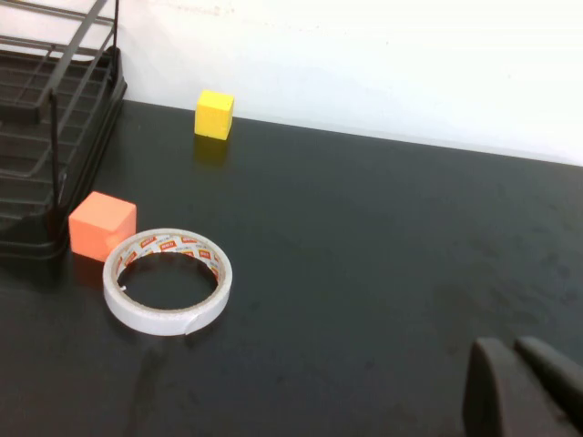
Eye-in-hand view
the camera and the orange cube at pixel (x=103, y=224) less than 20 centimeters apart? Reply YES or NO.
NO

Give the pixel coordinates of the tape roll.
(x=167, y=280)

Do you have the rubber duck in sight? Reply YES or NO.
NO

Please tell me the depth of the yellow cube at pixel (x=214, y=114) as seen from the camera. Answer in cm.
58.4 centimeters

